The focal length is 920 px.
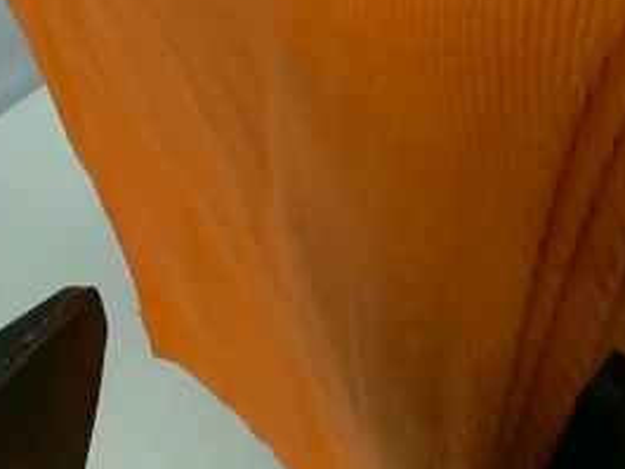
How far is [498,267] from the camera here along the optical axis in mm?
97

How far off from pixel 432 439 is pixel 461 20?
0.168 feet

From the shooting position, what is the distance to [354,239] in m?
0.11

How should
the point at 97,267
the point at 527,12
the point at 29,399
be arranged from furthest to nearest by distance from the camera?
1. the point at 97,267
2. the point at 29,399
3. the point at 527,12

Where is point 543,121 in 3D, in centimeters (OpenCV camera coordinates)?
(2.2, -1.1, 8.8)

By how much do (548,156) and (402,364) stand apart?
0.03 metres

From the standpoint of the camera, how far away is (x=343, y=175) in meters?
0.11

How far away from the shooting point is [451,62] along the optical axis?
0.09 metres

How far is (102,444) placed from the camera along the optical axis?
49.6 centimetres

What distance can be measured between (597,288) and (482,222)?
14 mm

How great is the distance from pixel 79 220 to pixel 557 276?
1.667 ft

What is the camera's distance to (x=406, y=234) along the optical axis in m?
0.10

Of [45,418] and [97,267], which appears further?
[97,267]

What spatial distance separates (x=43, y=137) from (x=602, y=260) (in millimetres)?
564

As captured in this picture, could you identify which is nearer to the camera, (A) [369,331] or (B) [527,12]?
(B) [527,12]

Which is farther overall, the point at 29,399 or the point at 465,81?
the point at 29,399

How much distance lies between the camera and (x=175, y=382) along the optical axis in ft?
1.66

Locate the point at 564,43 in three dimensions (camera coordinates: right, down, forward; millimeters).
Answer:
(23, -18, 85)

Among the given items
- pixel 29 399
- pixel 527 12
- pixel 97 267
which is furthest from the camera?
pixel 97 267

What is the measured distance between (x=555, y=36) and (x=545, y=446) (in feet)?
0.16

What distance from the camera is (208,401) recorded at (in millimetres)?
494

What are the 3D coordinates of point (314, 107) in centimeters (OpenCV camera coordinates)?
(0.0, -1.5, 10.8)

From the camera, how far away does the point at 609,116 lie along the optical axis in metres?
0.09
